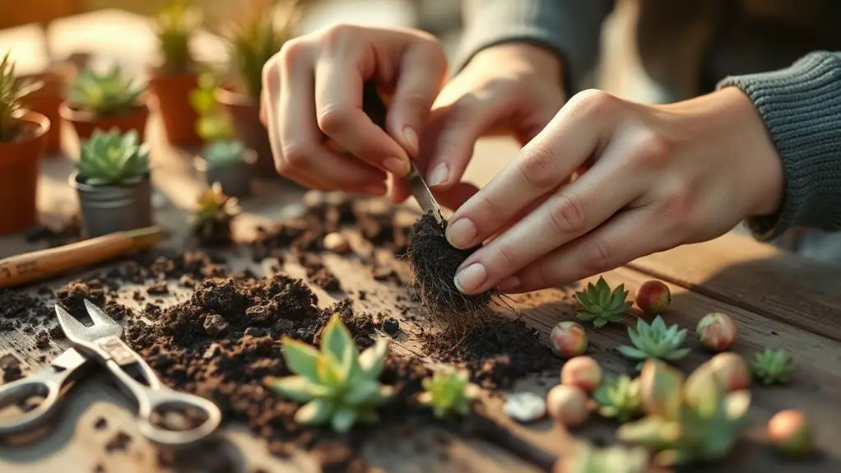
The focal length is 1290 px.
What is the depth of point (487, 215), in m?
0.800
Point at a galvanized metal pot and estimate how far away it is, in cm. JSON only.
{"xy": [113, 206], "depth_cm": 95.1}
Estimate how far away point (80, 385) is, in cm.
76.0
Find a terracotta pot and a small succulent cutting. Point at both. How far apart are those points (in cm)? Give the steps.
Terracotta pot: at (104, 122), depth: about 107.8 cm
Small succulent cutting: at (685, 415), depth: about 66.9 cm
Offset across the image: about 44.4 cm
Depth offset = 107.8 - 66.9 = 40.9 cm
Straight-line distance = sqrt(offset across the image^2 + depth offset^2) = sqrt(44.4^2 + 40.9^2) = 60.4 cm
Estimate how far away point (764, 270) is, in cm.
89.6
